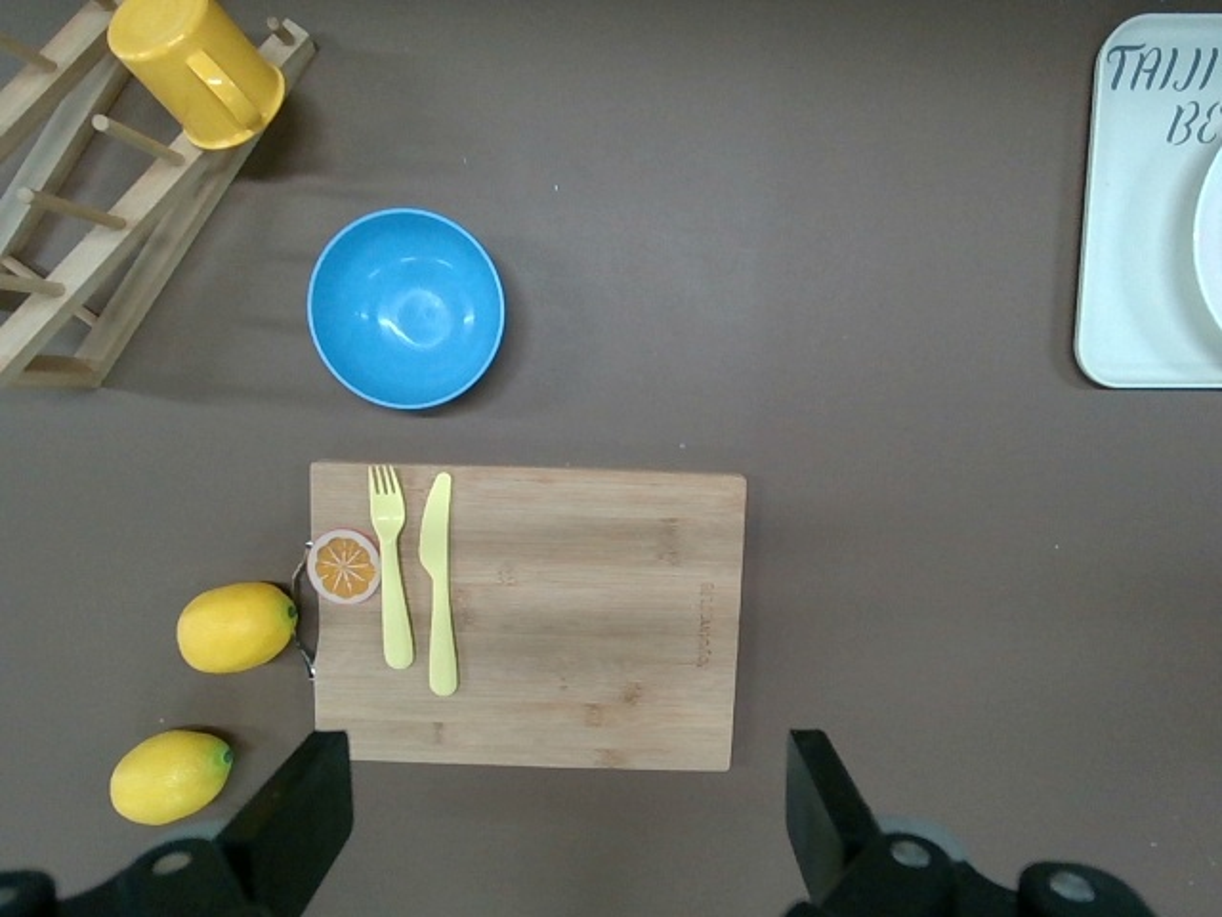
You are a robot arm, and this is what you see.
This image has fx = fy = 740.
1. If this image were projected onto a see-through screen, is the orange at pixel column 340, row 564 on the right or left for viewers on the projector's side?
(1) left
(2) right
(1)
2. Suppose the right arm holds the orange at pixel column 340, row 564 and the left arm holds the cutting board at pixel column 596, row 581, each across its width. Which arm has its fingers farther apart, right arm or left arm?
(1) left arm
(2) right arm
(1)
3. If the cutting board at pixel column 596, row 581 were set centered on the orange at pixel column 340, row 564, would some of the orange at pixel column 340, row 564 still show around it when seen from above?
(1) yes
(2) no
(2)
